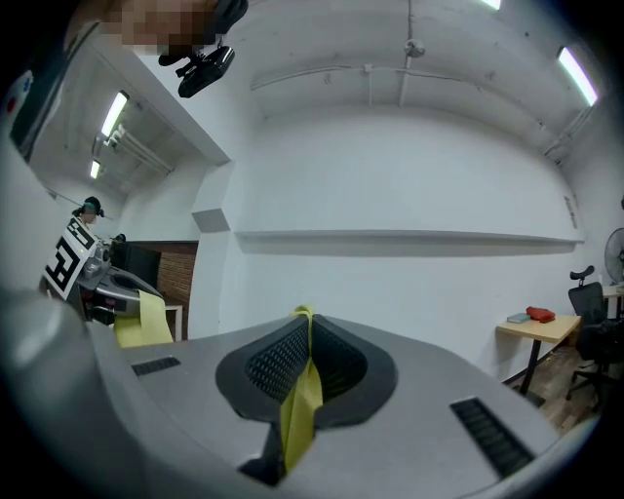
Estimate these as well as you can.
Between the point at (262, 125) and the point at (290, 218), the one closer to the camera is the point at (290, 218).
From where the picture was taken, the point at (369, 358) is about 0.058 m away.
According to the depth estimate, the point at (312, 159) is 1.129 m from the camera.
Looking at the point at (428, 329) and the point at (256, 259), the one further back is the point at (256, 259).
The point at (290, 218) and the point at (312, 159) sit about 0.569 m from each other.
